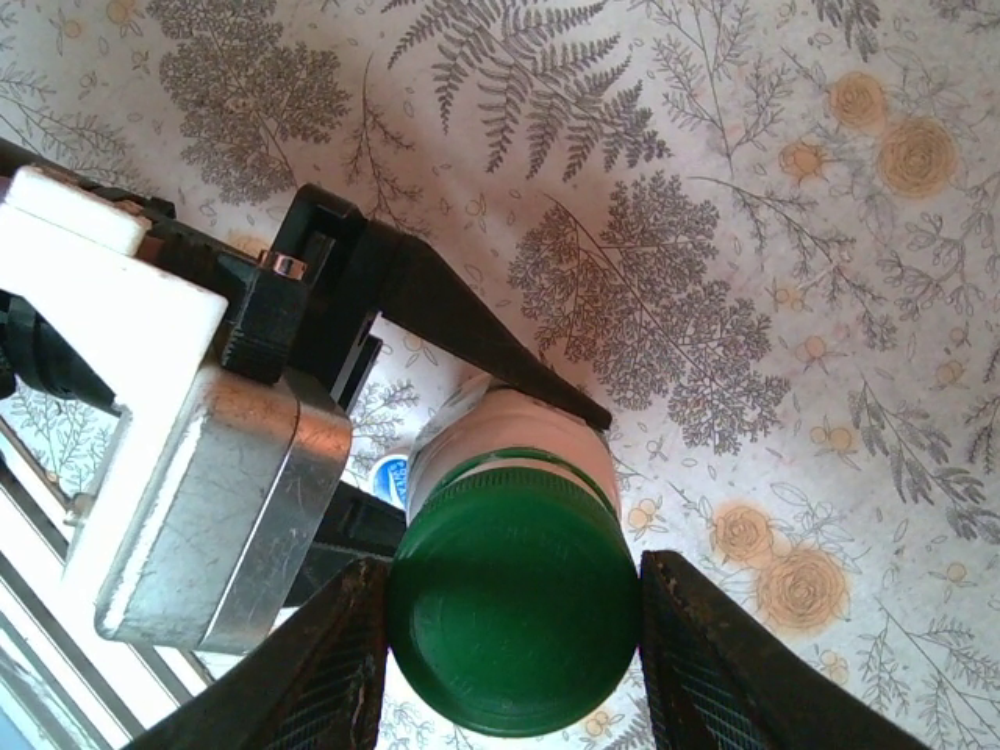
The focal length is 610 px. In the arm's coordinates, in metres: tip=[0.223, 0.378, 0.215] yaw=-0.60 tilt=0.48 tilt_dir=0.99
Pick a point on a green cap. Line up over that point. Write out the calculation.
Green cap: pixel (511, 605)
Where the gripper would land: (515, 584)
Offset right in the picture ≈ -0.001 m
Offset up in the picture ≈ -0.002 m
Picture right, in the arm's axes = (cos(yaw), sin(yaw)) = (cos(-0.60), sin(-0.60)) = (0.825, -0.565)
Picture up, in the arm's axes = (-sin(yaw), cos(yaw)) = (0.565, 0.825)
Move = offset right × picture right + offset up × picture up = -0.001 × (0.825, -0.565) + (-0.002) × (0.565, 0.825) = (-0.002, -0.001) m
Target = tip + move = (0.223, 0.378) + (-0.002, -0.001) = (0.221, 0.377) m
Length of the move = √((-0.002)² + (-0.001)²) = 0.002 m
Lined up before the move (within 0.02 m)? 0.002 < 0.02, so yes
